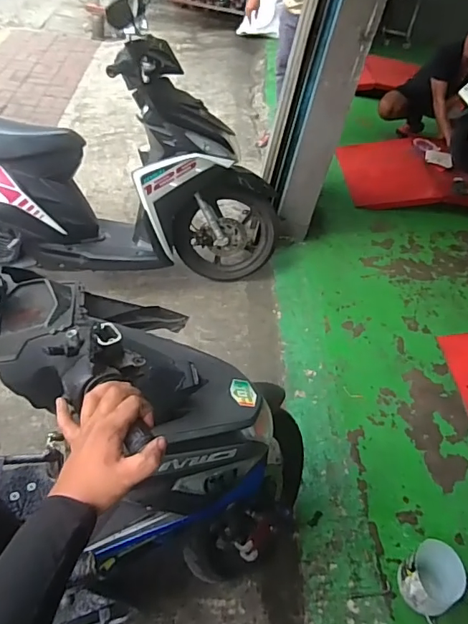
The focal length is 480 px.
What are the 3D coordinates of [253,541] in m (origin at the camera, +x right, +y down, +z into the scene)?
(0.048, 0.561, 1.174)

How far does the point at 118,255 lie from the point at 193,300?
0.40 meters

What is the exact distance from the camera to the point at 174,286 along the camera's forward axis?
88.99 inches

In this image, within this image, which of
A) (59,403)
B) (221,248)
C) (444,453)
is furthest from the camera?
(221,248)

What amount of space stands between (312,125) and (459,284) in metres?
1.13

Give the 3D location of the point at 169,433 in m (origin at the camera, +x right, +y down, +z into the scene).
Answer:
(-0.107, 0.202, 0.796)

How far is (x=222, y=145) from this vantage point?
1.84 metres

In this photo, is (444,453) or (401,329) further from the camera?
(401,329)

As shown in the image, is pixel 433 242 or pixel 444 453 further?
pixel 433 242

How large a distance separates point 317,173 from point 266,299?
24.23 inches

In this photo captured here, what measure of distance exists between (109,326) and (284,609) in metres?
1.10

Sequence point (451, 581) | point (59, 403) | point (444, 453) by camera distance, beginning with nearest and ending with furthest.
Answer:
1. point (59, 403)
2. point (451, 581)
3. point (444, 453)

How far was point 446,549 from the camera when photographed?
1.33m

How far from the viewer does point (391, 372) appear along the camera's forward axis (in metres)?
1.95

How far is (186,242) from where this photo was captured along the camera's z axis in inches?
84.44

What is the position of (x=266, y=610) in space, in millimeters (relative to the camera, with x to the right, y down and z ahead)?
(94, 839, 1352)

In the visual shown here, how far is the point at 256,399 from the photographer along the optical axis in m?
0.97

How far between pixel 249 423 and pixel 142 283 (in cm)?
146.7

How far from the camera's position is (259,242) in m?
2.17

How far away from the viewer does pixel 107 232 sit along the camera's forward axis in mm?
2158

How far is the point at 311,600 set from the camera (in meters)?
1.37

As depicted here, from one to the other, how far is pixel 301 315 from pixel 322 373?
0.33m
